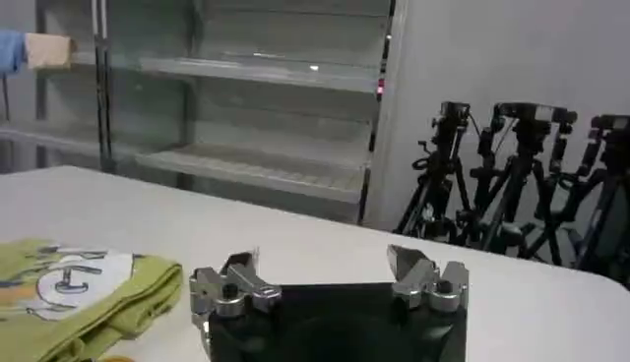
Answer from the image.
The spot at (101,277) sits 34 centimetres from the camera.
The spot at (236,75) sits 112 centimetres from the camera.
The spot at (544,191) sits 114 centimetres from the camera.
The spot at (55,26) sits 170 centimetres from the camera.
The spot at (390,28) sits 87 centimetres from the camera.
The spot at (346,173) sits 134 centimetres from the camera.
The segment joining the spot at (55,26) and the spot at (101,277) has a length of 202 centimetres.
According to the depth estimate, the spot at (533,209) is 130 centimetres from the camera.
